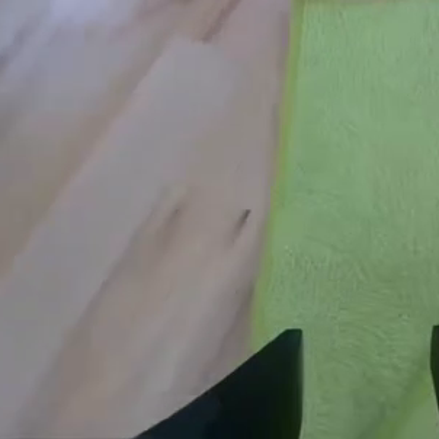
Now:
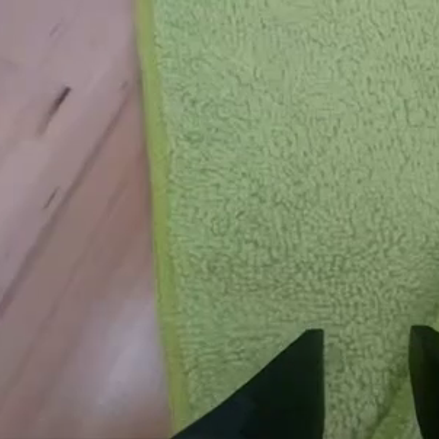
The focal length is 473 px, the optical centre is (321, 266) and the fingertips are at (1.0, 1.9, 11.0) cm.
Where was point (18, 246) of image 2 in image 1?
[217, 330]
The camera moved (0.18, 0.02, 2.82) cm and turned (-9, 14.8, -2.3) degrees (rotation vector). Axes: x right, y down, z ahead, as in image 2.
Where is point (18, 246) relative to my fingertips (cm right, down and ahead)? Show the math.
Same point in image 1: (217, 330)
Lens distortion: small
With the camera's turn undone = (217, 330) rotated by (9, -14.8, 2.3) degrees = (78, 250)
Disparity in x = 78 − 18 = 60 px
Pixels from centre = 78 − 321 = -243 px
Depth = (focal length × move right − pixels from centre × move ahead) ÷ disparity = (473 × 0.18 − (-243) × 2.82) ÷ 60 = (85.14 − (-685.26)) ÷ 60 = 770.4 ÷ 60 = 12.8 cm
Right of the camera = (x − centre x) × depth ÷ focal length = (18 − 321) × 12.8 ÷ 473 = -8.2 cm
Down from the camera = (y − centre y) × depth ÷ focal length = (246 − 266) × 12.8 ÷ 473 = -0.5 cm
From the fingertips = (right, down, depth) − fingertips = (-8.2, -0.5, 12.8) − (1.0, 1.9, 11.0) = (-9.2, -2.4, 1.8) cm
Would closing now pinch that exact spot? no
